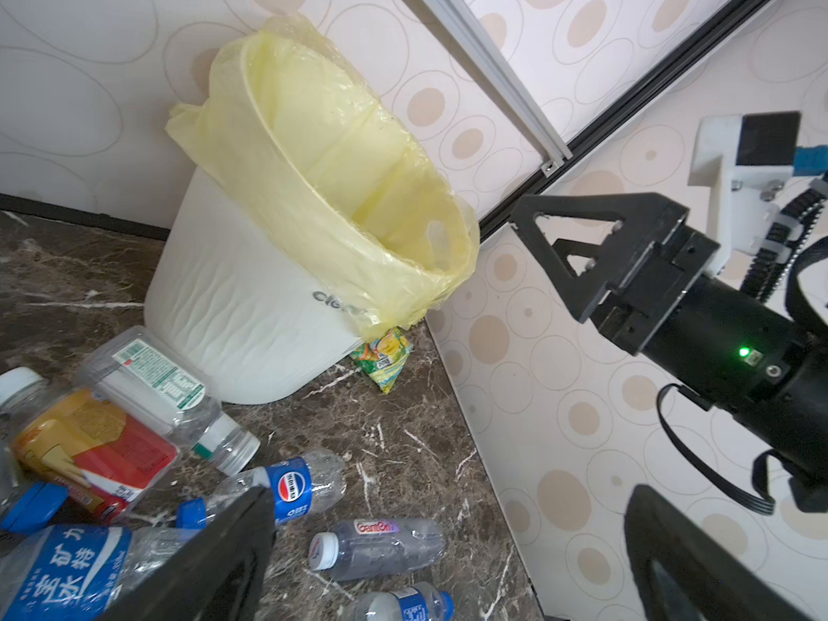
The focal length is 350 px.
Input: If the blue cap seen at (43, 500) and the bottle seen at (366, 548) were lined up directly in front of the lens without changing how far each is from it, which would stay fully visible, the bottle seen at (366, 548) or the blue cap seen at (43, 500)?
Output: the blue cap
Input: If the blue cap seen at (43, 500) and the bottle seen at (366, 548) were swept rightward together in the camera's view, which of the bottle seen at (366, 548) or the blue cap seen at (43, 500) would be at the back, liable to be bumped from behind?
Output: the blue cap
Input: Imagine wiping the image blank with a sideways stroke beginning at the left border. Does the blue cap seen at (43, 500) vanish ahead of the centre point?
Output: yes
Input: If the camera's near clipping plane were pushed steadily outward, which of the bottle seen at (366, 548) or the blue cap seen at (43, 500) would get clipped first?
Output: the blue cap
